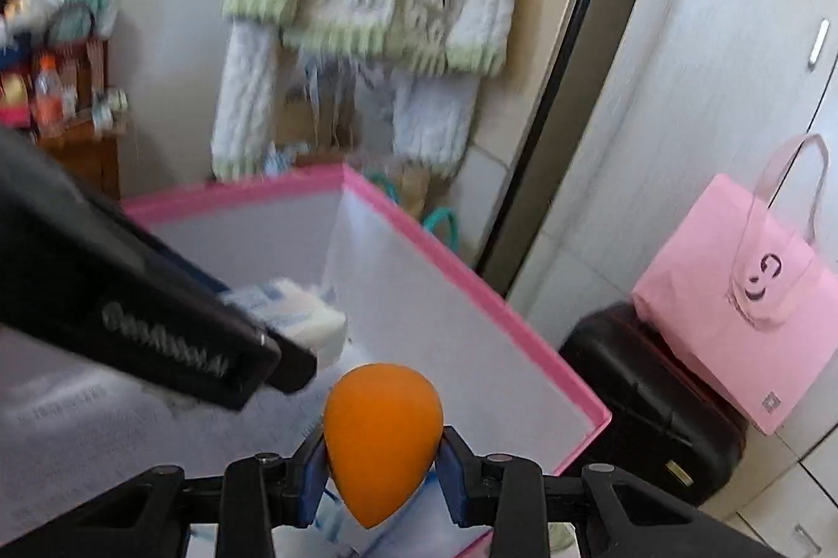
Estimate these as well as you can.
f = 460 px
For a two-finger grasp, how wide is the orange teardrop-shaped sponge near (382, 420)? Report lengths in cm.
3.3 cm
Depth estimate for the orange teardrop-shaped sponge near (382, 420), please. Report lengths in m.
0.127 m
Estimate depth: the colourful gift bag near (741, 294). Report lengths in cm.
51.1 cm
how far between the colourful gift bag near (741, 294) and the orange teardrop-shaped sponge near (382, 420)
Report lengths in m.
0.648 m
